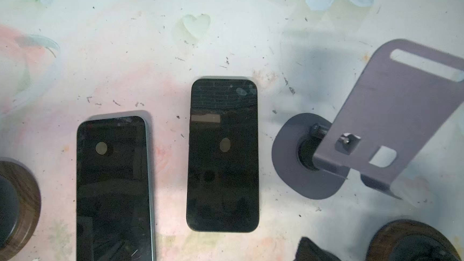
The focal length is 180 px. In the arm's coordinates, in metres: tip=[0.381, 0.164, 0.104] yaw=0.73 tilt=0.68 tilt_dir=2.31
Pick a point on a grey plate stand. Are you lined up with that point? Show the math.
Grey plate stand: at (395, 110)
Spot straight below the gripper: (208, 219)
Gap right in the image ≈ 0.118 m
Gap up in the image ≈ 0.074 m
Image right, in the arm's axes = (cos(yaw), sin(yaw)) = (cos(0.73), sin(0.73)) = (0.745, 0.667)
Image up, in the arm's axes = (-sin(yaw), cos(yaw)) = (-0.667, 0.745)
Move = gap right × image right + gap up × image up = 0.118 × (0.745, 0.667) + 0.074 × (-0.667, 0.745) = (0.039, 0.134) m
Target = tip + move = (0.381, 0.164) + (0.039, 0.134) = (0.420, 0.298) m
Length of the move = √(0.039² + 0.134²) = 0.140 m
Lined up (within 0.02 m)? 0.140 ≥ 0.02, so no
